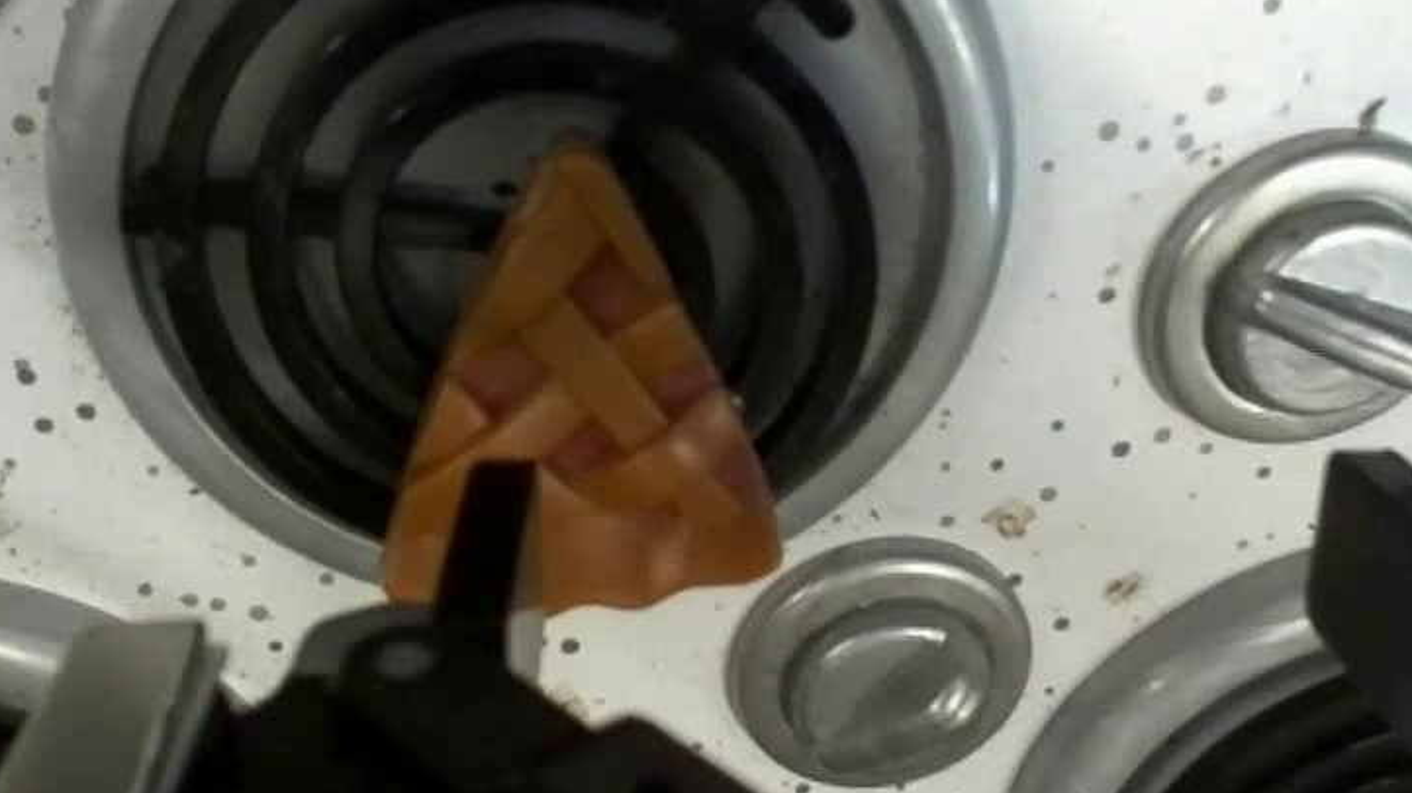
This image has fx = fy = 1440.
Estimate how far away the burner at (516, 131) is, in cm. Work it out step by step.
True size ≈ 12.9 cm
Opposite edges: (55, 182), (998, 78)
Size in pixels = √((998 − 55)² + (182 − 78)²) = 949 px
Depth = focal length × true size / size in pixels = 1440 × 12.9 / 949 = 19.6 cm
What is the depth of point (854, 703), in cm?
25.5
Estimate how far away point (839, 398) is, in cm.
21.1
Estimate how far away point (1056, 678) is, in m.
0.262
